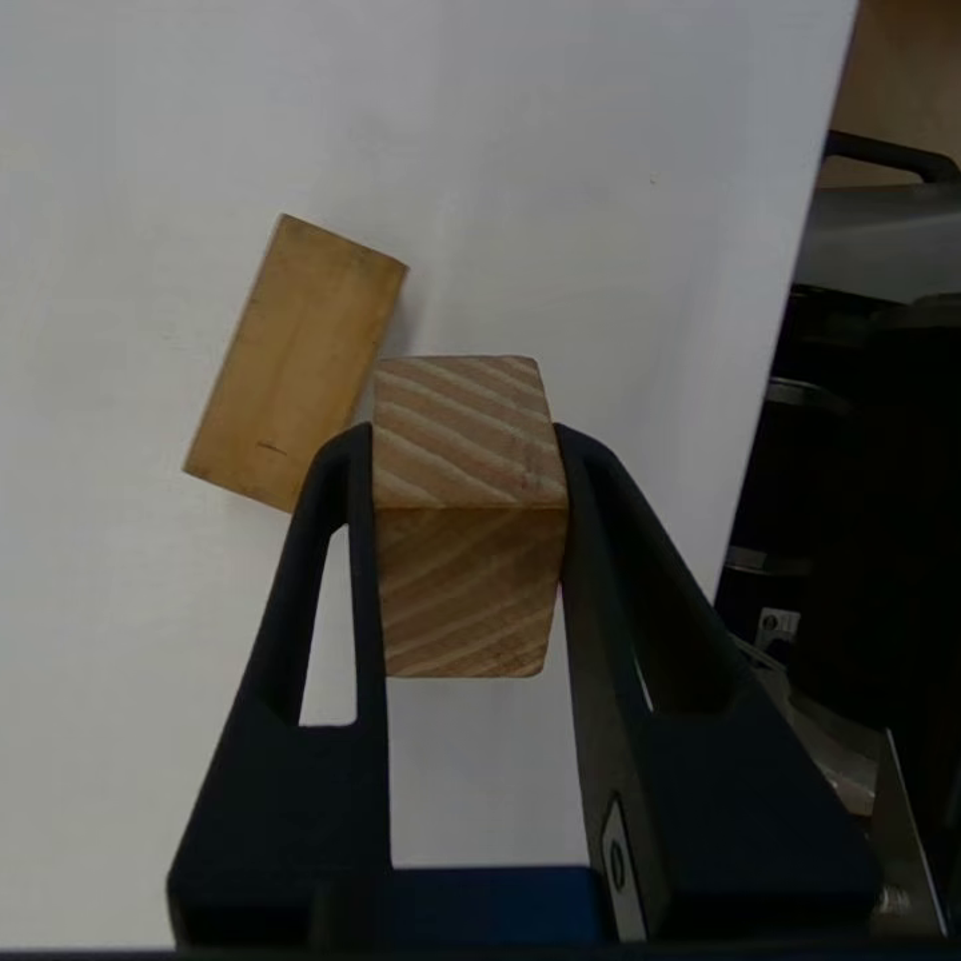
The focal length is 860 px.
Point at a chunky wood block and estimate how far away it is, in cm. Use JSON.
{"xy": [467, 513], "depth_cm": 11.2}
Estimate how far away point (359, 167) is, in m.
0.225
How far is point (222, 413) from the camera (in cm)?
18.8
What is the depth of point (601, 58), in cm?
22.6
